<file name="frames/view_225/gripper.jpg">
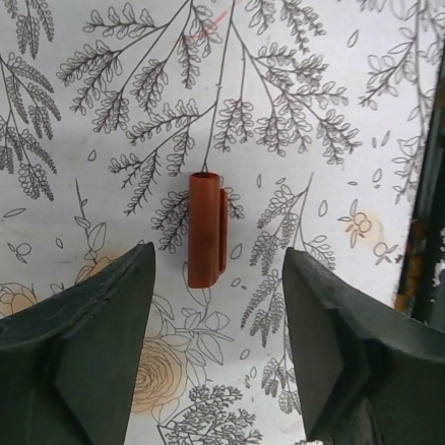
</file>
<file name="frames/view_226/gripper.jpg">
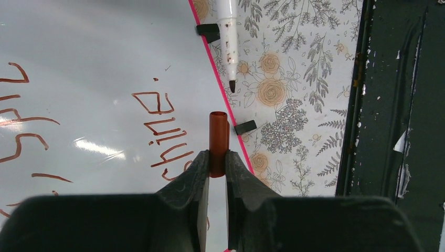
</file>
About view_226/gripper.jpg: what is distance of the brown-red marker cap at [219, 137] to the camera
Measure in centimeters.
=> The distance from the camera to the brown-red marker cap at [219, 137] is 13.5 centimeters.
